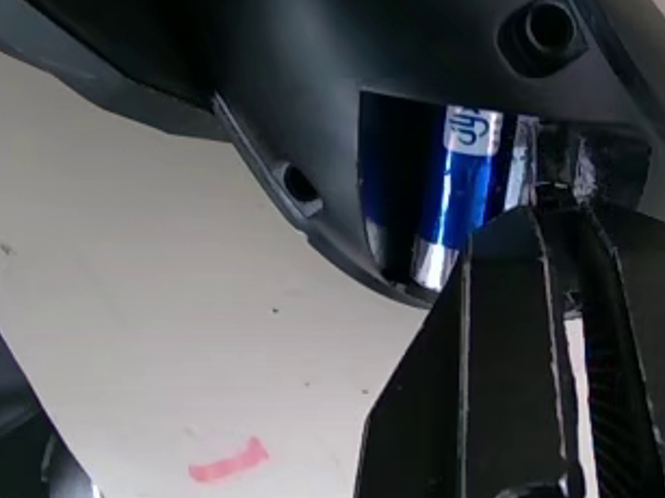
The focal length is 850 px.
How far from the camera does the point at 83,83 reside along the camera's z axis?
0.384ft

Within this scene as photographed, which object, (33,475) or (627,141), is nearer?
(627,141)

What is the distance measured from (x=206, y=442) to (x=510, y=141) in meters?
0.105

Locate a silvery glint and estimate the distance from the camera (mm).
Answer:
(581,174), 103 mm

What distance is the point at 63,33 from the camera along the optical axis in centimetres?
11.0

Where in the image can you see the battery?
(455, 182)

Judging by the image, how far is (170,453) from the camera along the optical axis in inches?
7.45

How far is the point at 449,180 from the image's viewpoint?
4.40 inches

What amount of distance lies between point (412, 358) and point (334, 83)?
0.045 metres

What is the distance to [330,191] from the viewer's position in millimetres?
117

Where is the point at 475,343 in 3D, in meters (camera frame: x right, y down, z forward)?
(0.012, 0.008, 0.070)

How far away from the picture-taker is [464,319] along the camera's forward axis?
0.242 feet

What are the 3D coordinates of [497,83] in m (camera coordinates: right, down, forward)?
(0.019, -0.019, 0.096)

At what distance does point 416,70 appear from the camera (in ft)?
0.327

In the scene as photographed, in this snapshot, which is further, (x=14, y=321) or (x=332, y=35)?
(x=14, y=321)

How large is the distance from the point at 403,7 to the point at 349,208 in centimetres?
3.0

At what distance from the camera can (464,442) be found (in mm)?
62

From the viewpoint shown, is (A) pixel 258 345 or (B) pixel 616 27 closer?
(B) pixel 616 27
